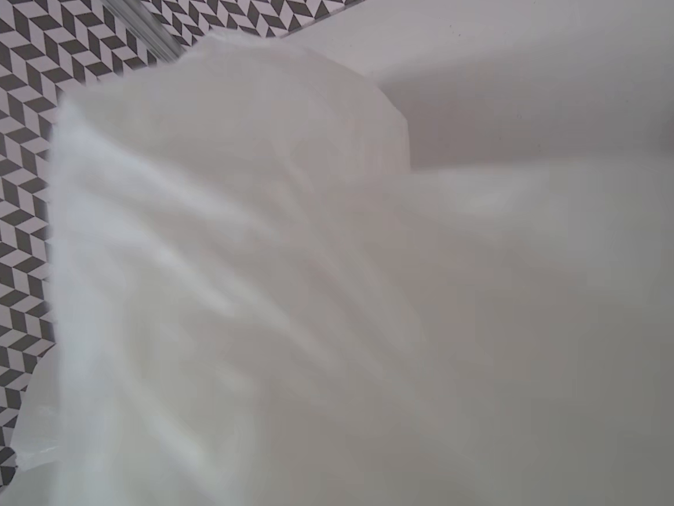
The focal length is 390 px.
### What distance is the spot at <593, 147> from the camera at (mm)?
Approx. 246 mm.

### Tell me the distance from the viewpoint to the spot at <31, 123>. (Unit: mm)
Approx. 508 mm.

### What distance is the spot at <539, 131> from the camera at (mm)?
Approx. 267 mm.

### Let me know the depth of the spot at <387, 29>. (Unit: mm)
Approx. 390 mm.

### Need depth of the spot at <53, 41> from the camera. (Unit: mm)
Approx. 524 mm.

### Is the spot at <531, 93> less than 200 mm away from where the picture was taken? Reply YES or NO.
NO.

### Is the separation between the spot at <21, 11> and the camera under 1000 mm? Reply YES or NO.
YES.

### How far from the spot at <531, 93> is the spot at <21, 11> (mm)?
Approx. 641 mm.

